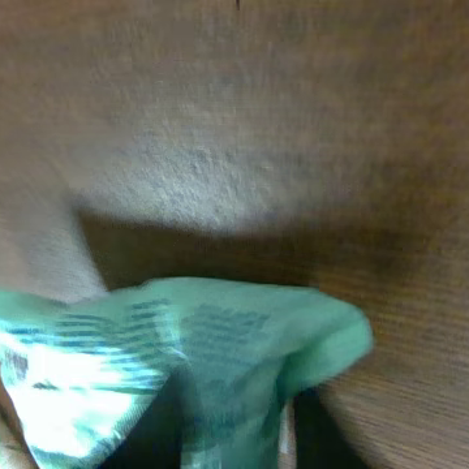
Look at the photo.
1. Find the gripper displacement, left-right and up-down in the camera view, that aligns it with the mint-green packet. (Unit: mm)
right by 5 mm, up by 20 mm
